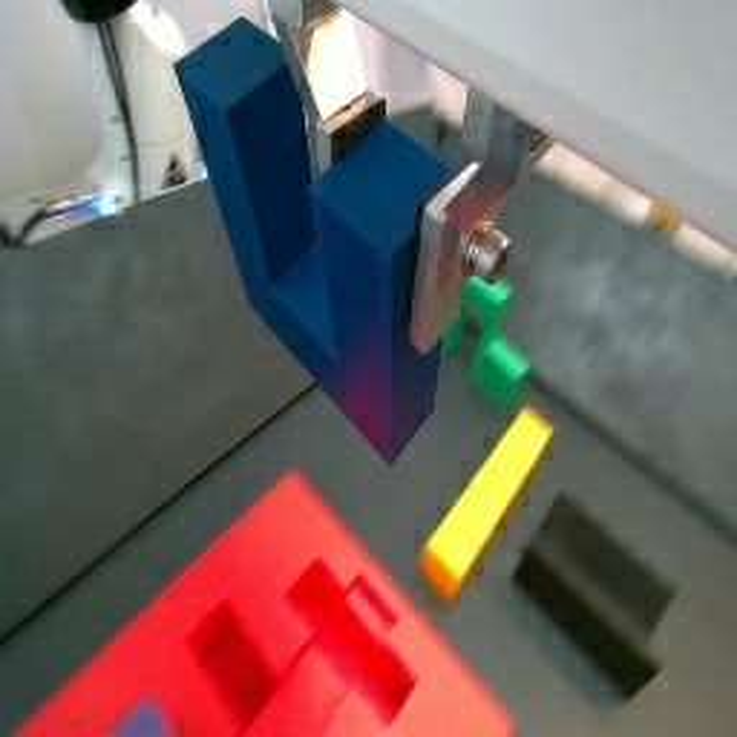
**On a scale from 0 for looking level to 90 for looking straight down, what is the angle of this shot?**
41°

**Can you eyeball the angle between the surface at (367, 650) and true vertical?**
8°

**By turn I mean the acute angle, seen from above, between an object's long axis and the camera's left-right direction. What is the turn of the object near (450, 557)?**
49°

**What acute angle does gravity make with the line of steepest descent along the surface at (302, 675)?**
89°

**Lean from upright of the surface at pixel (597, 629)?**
1°

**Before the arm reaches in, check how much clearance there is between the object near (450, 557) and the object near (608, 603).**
1.1in

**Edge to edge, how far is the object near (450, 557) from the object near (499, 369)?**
1.3in

